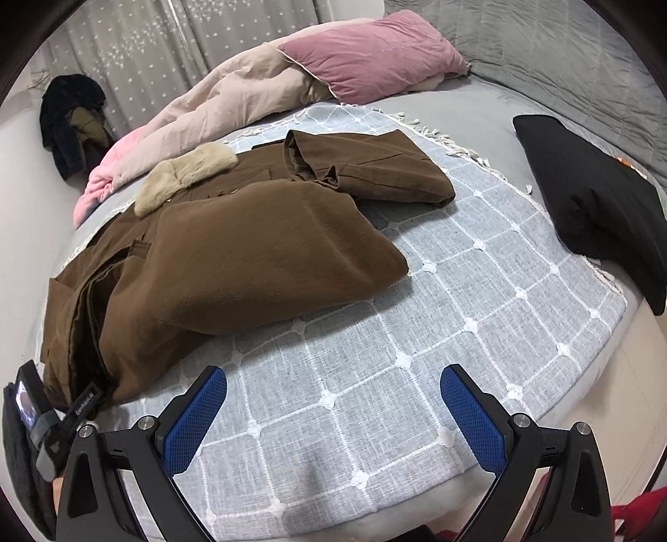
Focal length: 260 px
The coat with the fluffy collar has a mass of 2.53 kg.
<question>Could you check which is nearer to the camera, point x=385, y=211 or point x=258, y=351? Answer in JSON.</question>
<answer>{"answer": "point x=258, y=351"}</answer>
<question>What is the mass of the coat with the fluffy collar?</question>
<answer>The coat has a mass of 2.53 kg.</answer>
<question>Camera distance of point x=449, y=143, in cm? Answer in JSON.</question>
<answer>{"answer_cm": 39.0}</answer>
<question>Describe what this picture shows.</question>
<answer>A gripper with two blue-padded jaws is in front of a brown coat with a fluffy collar, with a pillow, bedding and dark cloth items around it.</answer>
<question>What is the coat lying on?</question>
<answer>It is lying on a light grey-blue cloth with a white grid pattern and a fringed edge.</answer>
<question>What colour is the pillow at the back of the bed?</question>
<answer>Dusty pink</answer>
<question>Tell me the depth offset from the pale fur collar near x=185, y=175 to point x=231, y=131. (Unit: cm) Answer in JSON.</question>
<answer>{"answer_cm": 20.8}</answer>
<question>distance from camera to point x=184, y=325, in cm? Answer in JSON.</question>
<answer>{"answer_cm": 19.8}</answer>
